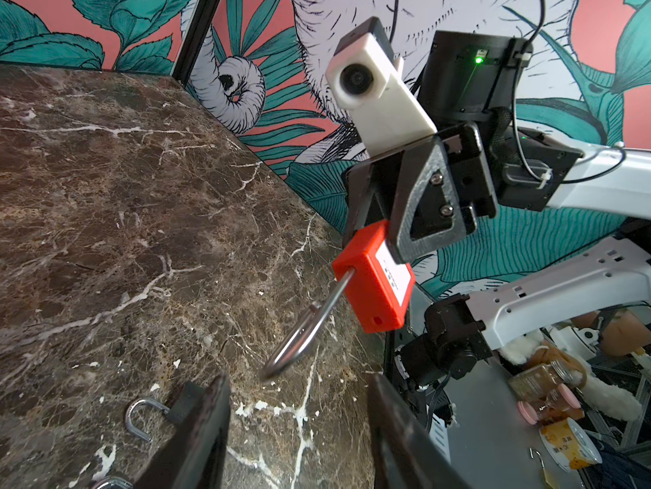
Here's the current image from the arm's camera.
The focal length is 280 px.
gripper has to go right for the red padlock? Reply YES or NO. YES
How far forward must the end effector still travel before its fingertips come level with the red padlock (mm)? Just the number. 42
